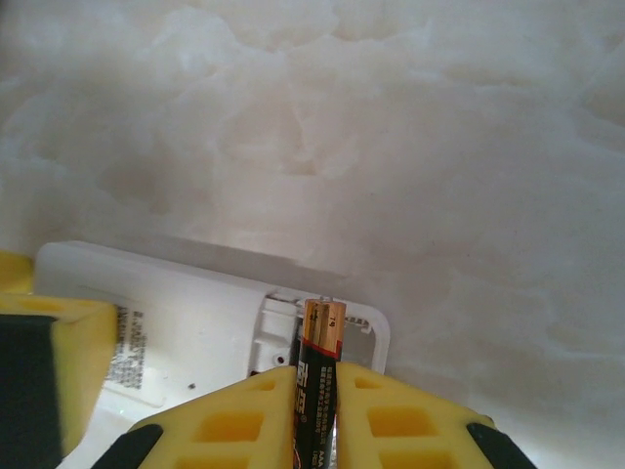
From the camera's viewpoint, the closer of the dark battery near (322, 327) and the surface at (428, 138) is the dark battery near (322, 327).
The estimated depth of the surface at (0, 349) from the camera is 77 millimeters.
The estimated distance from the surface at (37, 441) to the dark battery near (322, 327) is 68 millimeters.
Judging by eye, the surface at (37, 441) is 85 millimeters from the camera.
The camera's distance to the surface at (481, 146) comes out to 109 millimeters.
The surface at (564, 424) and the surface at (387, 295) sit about 58 millimeters from each other.
